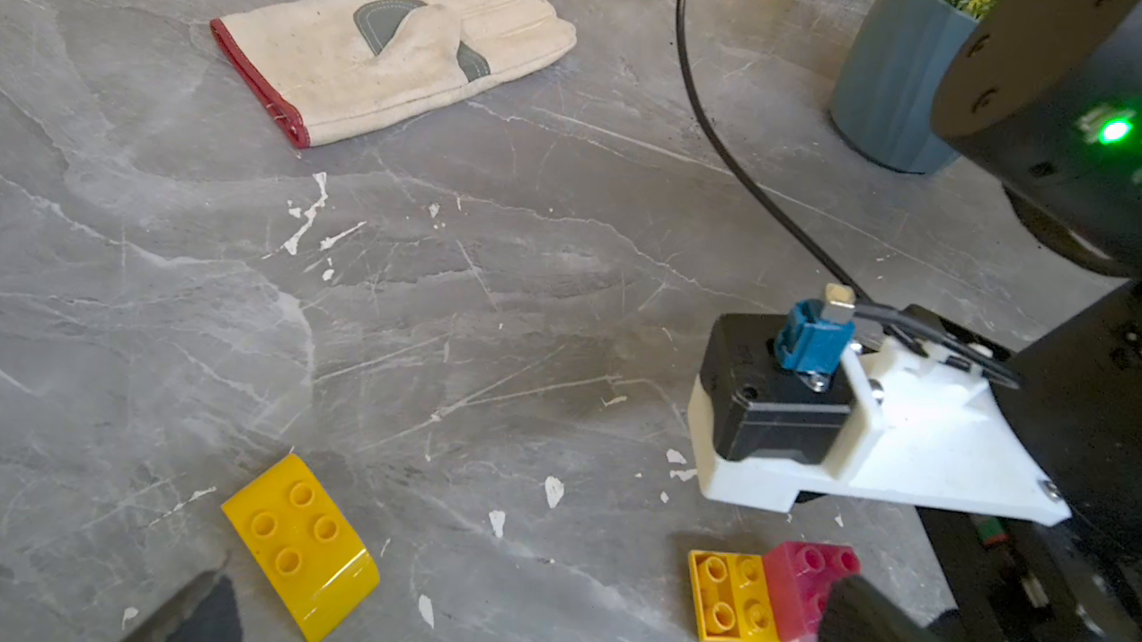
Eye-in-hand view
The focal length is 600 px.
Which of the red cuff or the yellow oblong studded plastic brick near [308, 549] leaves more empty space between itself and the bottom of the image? the red cuff
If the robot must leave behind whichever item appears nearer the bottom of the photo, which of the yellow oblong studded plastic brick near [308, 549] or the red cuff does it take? the red cuff
